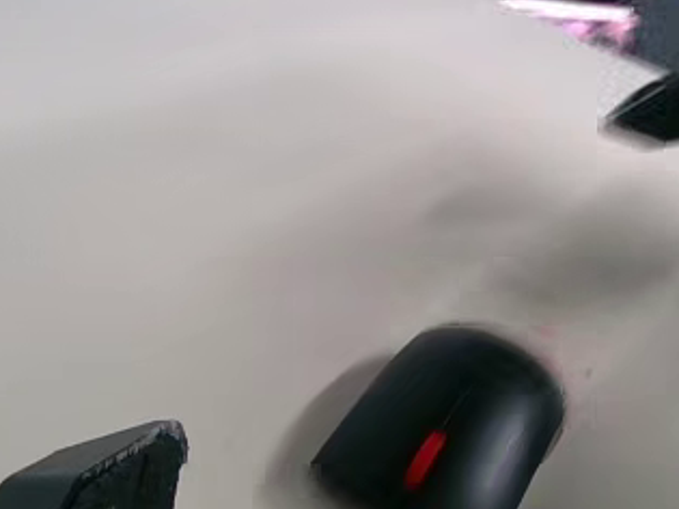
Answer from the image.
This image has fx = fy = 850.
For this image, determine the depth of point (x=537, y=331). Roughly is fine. I'd say 14 inches.
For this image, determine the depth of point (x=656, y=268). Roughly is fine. I'd say 16 inches.
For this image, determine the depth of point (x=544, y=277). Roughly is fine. I'd say 15 inches.
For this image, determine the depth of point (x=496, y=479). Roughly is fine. I'd say 9 inches.
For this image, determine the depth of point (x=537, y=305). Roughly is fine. I'd say 14 inches.
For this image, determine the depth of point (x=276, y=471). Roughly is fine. I'd say 10 inches.
